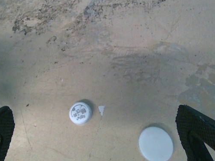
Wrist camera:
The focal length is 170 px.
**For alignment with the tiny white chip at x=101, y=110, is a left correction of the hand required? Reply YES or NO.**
NO.

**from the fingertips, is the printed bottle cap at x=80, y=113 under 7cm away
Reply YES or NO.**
NO.

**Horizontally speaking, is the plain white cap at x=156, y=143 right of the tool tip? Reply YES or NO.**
YES.

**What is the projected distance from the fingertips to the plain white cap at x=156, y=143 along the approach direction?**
The plain white cap at x=156, y=143 is 6.4cm ahead.

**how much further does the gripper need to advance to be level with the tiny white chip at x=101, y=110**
Approx. 10.5cm.

